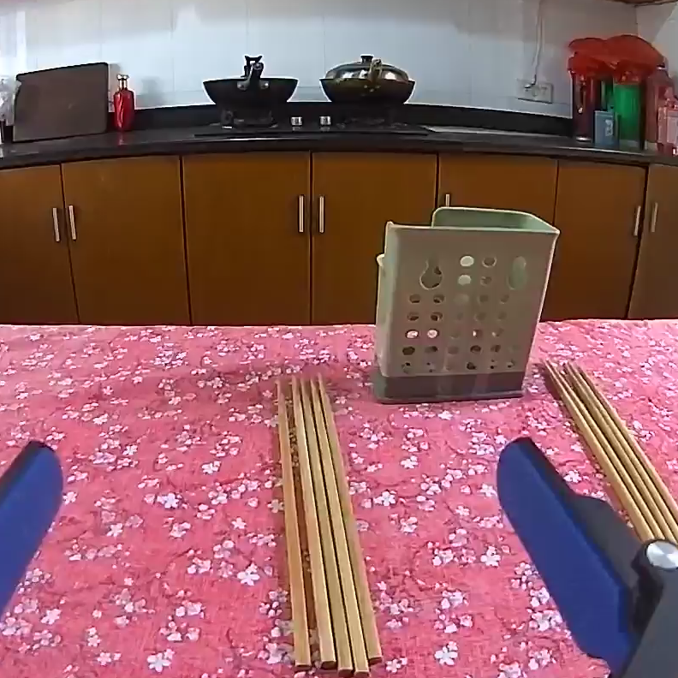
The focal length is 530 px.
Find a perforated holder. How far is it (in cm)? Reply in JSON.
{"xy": [463, 281], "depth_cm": 37.1}
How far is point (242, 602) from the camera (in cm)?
23.0
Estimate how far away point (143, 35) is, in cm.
187.8
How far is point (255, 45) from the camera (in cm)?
190.0
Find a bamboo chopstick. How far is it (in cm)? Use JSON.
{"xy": [282, 413], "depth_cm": 38.9}
